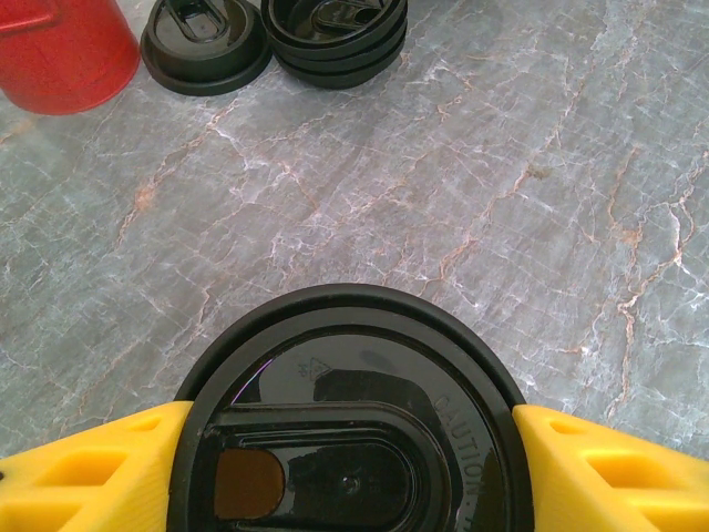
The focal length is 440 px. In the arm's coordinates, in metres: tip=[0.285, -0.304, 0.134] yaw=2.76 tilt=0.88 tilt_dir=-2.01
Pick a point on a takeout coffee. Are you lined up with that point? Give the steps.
Takeout coffee: at (349, 444)
Spot straight below the gripper: (354, 428)
Offset right in the picture ≈ -0.001 m
Offset up in the picture ≈ -0.003 m
Picture right, in the arm's axes = (cos(yaw), sin(yaw)) = (cos(2.76), sin(2.76)) = (-0.928, 0.372)
Picture up, in the arm's axes = (-sin(yaw), cos(yaw)) = (-0.372, -0.928)
Move = offset right * picture right + offset up * picture up = -0.001 * (-0.928, 0.372) + (-0.003) * (-0.372, -0.928) = (0.002, 0.002) m
Goal = tip + move = (0.285, -0.304) + (0.002, 0.002) = (0.287, -0.302) m
Distance to move = sqrt(0.002^2 + 0.002^2) = 0.003 m
Lined up (within 0.02 m)? 0.003 < 0.02, so yes
